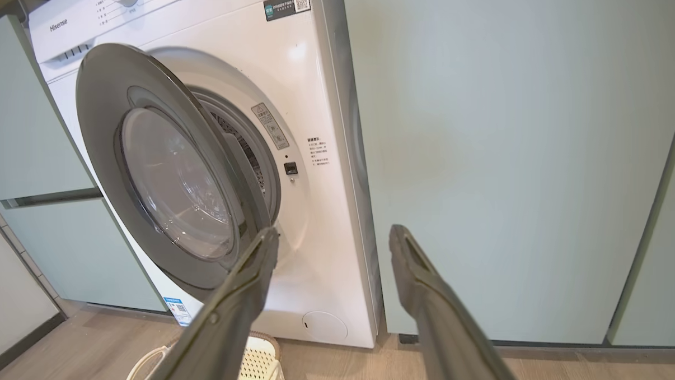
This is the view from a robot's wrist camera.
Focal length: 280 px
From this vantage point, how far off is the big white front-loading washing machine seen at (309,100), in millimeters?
411 millimeters or so.
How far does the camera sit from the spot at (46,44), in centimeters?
That's 48 centimeters.
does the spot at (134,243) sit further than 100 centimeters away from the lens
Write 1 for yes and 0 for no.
0
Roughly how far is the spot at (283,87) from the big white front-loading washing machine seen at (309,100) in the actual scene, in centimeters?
My estimate is 4 centimeters.
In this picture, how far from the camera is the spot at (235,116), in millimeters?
Close to 464 millimeters.
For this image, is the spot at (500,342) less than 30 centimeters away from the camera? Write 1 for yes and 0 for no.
0
